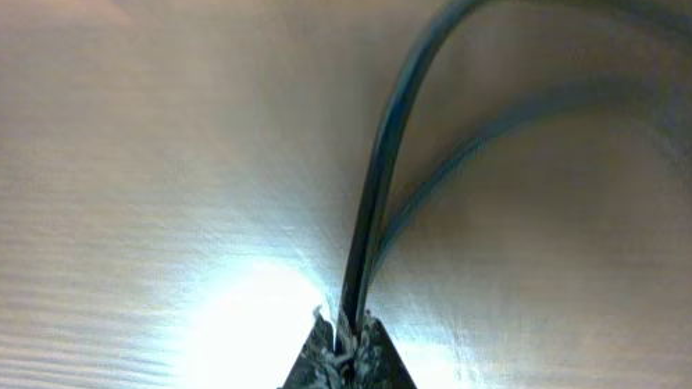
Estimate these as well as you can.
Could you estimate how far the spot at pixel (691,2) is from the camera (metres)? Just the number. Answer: 0.128
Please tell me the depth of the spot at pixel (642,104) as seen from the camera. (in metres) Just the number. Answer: 0.130
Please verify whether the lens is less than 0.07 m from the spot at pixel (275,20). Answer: No.
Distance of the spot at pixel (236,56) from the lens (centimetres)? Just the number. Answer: 14.2
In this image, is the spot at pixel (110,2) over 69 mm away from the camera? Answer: Yes.
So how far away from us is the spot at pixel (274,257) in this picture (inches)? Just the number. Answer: 5.6
